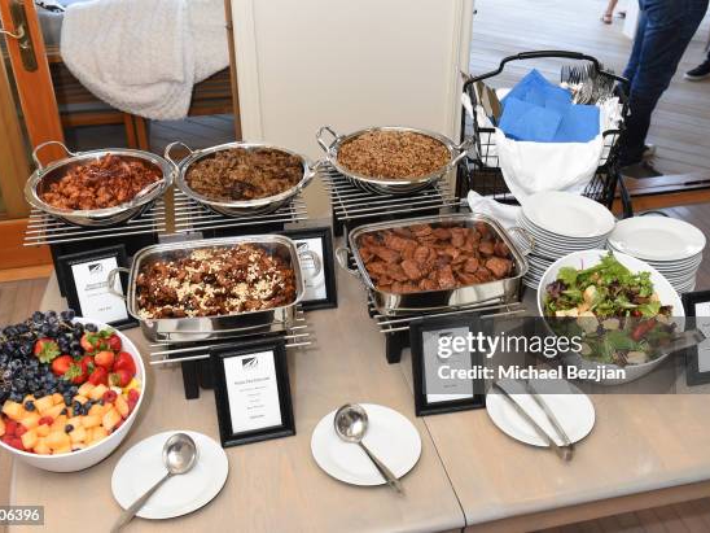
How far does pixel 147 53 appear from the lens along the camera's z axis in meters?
2.97

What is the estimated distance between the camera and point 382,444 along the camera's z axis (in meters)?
1.09

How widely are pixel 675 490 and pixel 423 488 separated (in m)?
0.41

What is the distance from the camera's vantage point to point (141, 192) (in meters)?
1.36

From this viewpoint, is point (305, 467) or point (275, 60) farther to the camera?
point (275, 60)

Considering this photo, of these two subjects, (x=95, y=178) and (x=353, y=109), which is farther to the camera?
(x=353, y=109)

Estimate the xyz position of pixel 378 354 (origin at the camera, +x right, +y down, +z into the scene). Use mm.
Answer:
(45, 166, 1292)

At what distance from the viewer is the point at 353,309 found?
1405 millimetres

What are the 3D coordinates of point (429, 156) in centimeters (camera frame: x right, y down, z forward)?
(16, -24, 150)

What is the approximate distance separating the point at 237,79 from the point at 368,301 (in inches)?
48.1

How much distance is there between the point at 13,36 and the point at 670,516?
2.41 metres

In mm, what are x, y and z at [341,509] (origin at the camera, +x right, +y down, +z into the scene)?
(-20, 353, 999)

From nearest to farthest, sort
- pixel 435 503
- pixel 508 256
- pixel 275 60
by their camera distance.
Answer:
pixel 435 503
pixel 508 256
pixel 275 60

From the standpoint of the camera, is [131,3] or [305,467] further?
[131,3]

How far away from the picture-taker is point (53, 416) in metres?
1.03

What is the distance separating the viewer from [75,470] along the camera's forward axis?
1040mm

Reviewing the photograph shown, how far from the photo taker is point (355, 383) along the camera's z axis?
48.3 inches

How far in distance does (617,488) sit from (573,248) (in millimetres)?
476

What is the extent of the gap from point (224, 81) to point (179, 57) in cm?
23

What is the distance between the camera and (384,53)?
2.38 m

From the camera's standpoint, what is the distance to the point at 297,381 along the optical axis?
1.23 metres

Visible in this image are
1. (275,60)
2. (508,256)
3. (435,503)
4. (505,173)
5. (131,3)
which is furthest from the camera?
(131,3)

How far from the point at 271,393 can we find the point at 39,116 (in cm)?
179
